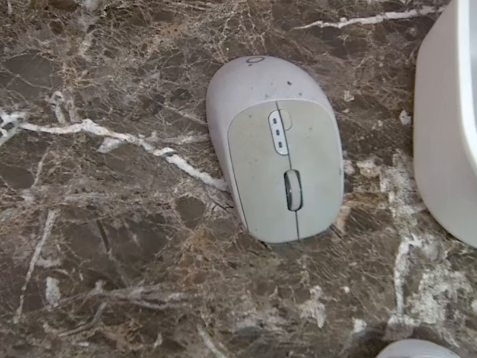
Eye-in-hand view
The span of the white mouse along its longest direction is 3.8 inches.
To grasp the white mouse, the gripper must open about 2.5 inches.
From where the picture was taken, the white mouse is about 7.9 inches away.
